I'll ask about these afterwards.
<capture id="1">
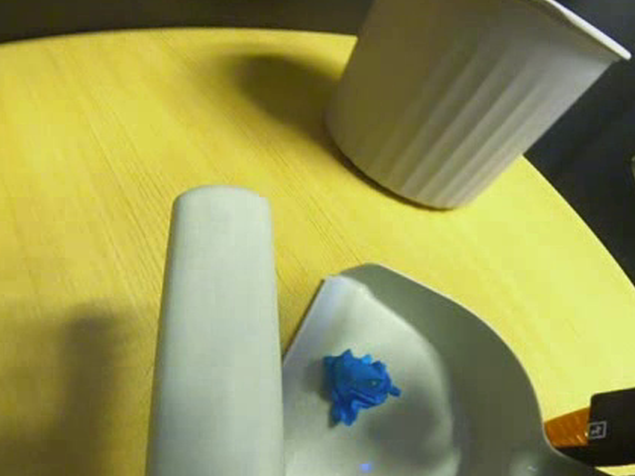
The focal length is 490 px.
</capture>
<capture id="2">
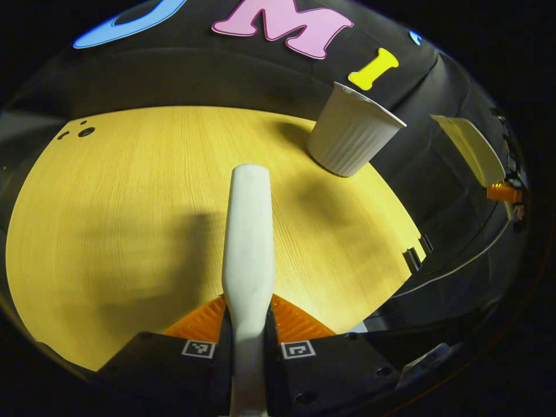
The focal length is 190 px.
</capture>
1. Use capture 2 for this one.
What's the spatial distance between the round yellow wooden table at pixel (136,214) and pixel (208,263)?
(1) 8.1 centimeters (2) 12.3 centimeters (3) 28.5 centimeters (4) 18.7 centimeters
2
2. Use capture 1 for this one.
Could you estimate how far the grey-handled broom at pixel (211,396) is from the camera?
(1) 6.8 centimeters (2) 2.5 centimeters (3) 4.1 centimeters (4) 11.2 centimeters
4
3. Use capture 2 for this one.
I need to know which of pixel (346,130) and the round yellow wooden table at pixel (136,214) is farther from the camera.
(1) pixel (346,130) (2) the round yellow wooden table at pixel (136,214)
1
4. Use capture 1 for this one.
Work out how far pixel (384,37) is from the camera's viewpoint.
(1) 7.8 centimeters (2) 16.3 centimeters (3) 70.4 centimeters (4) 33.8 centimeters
4
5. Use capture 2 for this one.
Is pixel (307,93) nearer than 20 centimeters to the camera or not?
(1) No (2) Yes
1
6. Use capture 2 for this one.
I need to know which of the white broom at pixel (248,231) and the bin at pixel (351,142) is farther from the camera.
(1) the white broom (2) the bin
2
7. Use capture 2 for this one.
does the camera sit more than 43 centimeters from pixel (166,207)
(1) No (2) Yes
1
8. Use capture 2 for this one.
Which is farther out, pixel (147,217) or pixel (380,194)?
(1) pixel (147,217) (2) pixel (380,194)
2
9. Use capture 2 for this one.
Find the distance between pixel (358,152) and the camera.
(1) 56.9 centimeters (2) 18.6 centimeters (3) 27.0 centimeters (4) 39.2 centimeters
4
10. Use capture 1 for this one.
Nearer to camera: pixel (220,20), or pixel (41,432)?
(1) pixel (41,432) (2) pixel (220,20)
1
